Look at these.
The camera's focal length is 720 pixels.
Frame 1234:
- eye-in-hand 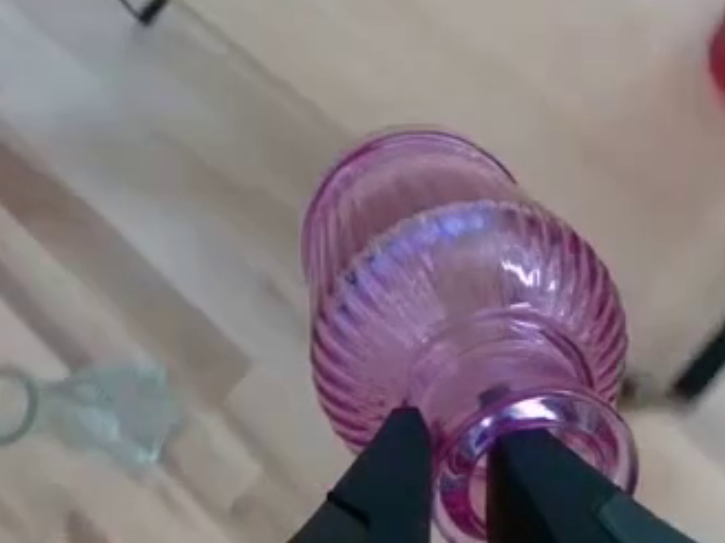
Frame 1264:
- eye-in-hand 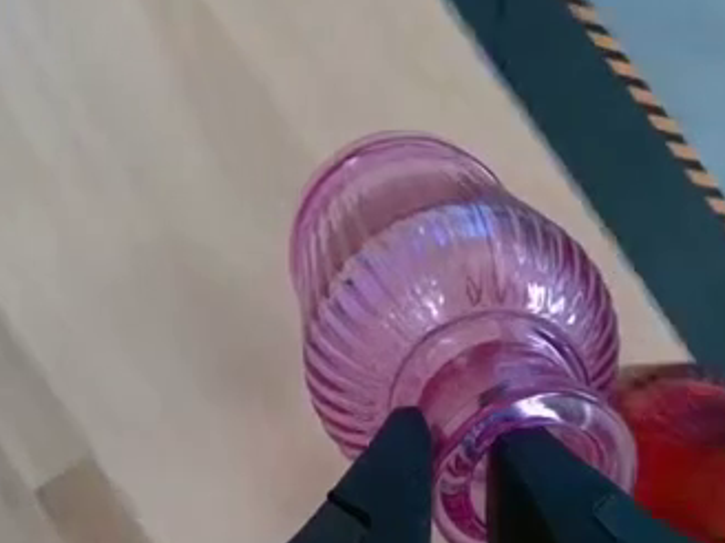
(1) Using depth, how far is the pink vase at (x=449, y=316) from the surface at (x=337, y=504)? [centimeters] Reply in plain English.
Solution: Roughly 5 cm.
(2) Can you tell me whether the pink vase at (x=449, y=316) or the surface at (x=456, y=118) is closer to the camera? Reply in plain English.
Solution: Looks like the pink vase at (x=449, y=316).
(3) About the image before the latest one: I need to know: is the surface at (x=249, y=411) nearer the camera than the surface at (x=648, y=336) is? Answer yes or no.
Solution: No
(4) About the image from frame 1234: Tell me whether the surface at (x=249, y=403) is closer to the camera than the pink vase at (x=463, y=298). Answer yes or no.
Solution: No
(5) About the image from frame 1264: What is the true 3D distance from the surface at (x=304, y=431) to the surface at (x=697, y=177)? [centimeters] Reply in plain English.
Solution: Roughly 130 cm in a straight line.
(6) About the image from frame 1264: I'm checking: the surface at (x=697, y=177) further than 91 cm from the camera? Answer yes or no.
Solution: Yes
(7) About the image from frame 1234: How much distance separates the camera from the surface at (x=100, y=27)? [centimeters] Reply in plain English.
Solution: The camera is 52 cm from the surface at (x=100, y=27).
